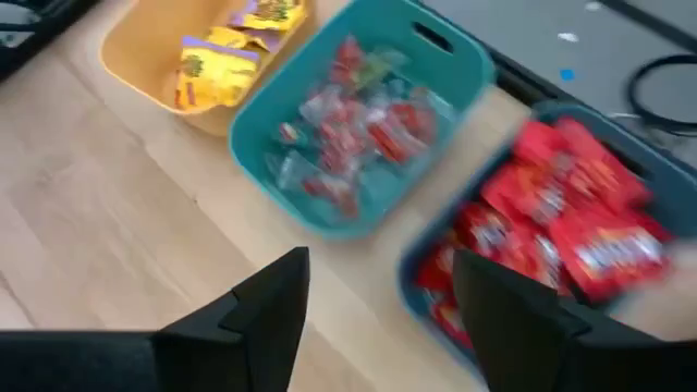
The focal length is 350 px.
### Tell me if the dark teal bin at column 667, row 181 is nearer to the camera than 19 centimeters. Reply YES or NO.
NO

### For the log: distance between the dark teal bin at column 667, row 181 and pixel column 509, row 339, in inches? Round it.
11

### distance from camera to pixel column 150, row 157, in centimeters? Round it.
38

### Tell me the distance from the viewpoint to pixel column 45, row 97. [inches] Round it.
16

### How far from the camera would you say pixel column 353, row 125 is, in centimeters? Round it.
32

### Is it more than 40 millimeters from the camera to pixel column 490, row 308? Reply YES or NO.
YES

